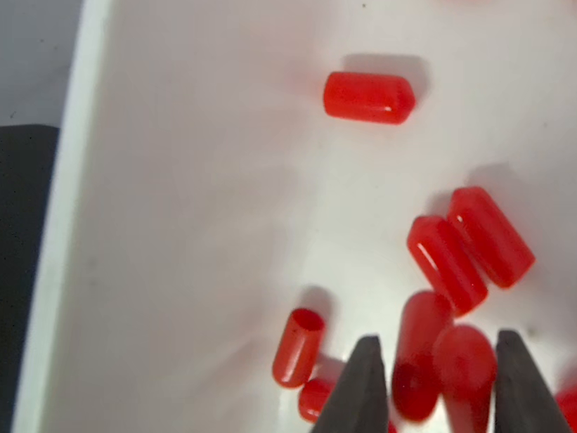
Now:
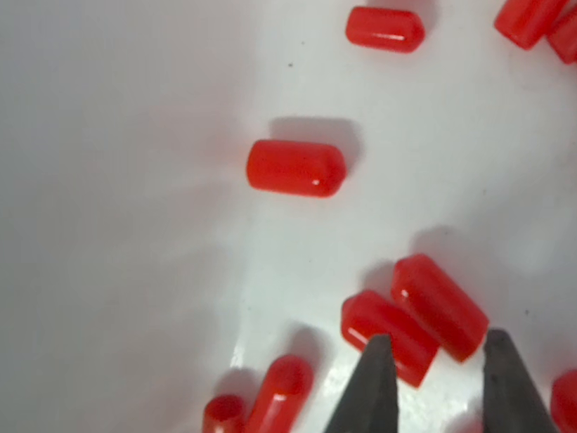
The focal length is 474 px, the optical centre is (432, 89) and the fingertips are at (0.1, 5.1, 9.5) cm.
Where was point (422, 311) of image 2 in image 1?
[476, 240]
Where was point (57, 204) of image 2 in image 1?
[180, 98]
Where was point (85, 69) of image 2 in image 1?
out of view
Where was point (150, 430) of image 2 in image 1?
[225, 333]
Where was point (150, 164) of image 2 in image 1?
[248, 78]
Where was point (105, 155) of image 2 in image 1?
[216, 62]
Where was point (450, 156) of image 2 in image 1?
[512, 91]
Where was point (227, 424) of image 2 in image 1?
[307, 330]
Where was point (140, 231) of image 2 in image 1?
[231, 145]
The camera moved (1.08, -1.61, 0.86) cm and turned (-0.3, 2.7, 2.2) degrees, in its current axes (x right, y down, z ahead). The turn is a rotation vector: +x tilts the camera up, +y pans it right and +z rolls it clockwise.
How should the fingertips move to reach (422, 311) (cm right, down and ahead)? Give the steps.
In image 1: (476, 240)
Lens distortion: small
Corrected for the turn = (476, 240) rotated by (0.3, -2.7, -2.2) degrees = (459, 235)
Parallax in y = 235 − 311 = -76 px
Pixels from centre = 235 − 89 = 146 px
Depth = (focal length × move down − pixels from centre × move ahead) / parallax = (474 × (-1.61) − 146 × 0.86) / (-76) = (-763.14 − 125.56) / (-76) = -888.7 / (-76) = 11.7 cm
Right of the camera ≈ -0.3 cm
Down from the camera ≈ 5.1 cm
From the fingertips = (right, down, depth) − fingertips = (-0.3, 5.1, 11.7) − (0.1, 5.1, 9.5) = (-0.4, 0.0, 2.2) cm
Between the fingers? no
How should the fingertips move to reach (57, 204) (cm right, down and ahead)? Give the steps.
In image 1: (180, 98)
Lens distortion: small
Corrected for the turn = (180, 98) rotated by (0.3, -2.7, -2.2) degrees = (151, 106)
Parallax in y = 106 − 204 = -98 px
Pixels from centre = 106 − 89 = 17 px
Depth = (focal length × move down − pixels from centre × move ahead) / parallax = (474 × (-1.61) − 17 × 0.86) / (-98) = (-763.14 − 14.62) / (-98) = -777.76 / (-98) = 7.9 cm
Right of the camera = (x − centre x) × depth / focal length = (57 − 432) × 7.9 / 474 = -6.2 cm
Down from the camera = (y − centre y) × depth / focal length = (204 − 89) × 7.9 / 474 = 1.9 cm
From the fingertips = (right, down, depth) − fingertips = (-6.2, 1.9, 7.9) − (0.1, 5.1, 9.5) = (-6.3, -3.2, -1.6) cm
Between the fingers? no
